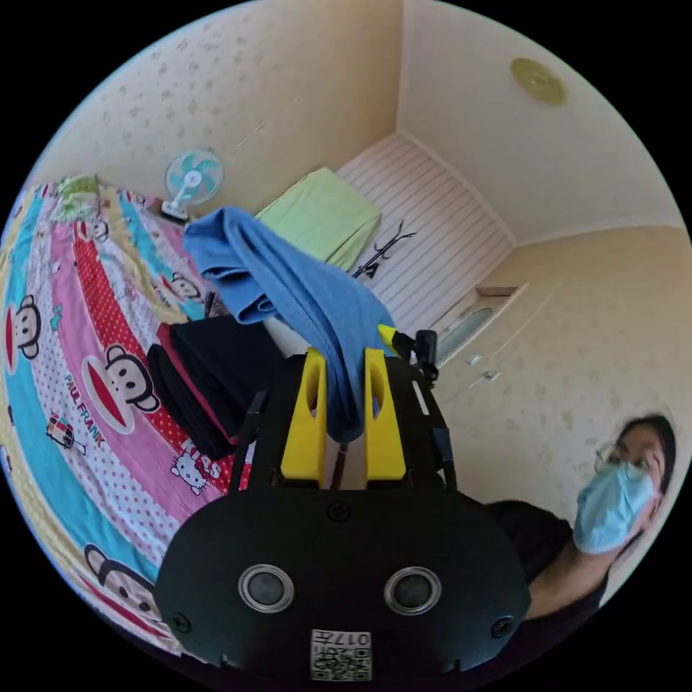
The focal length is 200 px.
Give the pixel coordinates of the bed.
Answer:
(65, 346)

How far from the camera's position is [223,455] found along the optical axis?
0.366 m

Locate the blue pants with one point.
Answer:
(288, 280)
